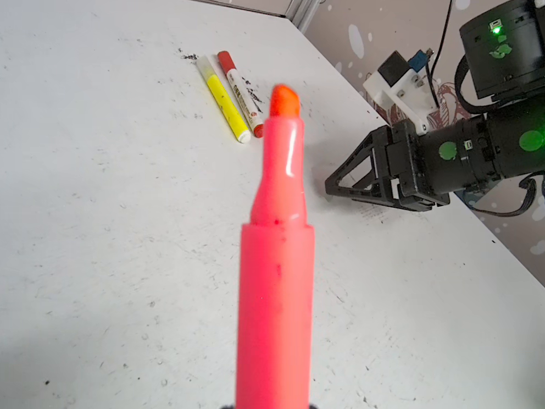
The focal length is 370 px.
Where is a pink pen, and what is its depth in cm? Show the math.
Location: (273, 364)
Edge pixels: (239, 316), (310, 319)
Size in pixels = sqrt((310 - 239)**2 + (319 - 316)**2) = 71 px
Actual size ~ 1.3 cm
Distance = focal length * actual size / size in pixels = 370 * 1.3 / 71 = 6.8 cm
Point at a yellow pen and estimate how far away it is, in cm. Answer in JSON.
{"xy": [233, 116], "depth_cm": 41.6}
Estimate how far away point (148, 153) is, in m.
0.334
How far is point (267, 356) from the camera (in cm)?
6.4
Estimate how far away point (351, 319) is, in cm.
32.8
